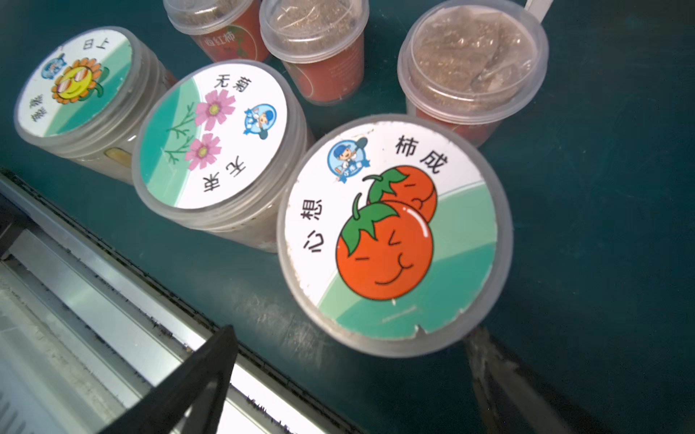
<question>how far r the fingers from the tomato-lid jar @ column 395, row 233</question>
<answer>roughly 45 mm</answer>
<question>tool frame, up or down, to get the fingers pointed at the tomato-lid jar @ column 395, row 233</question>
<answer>up</answer>
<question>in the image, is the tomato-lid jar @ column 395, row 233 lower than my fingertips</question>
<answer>no</answer>
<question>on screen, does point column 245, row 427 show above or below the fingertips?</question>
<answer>below</answer>
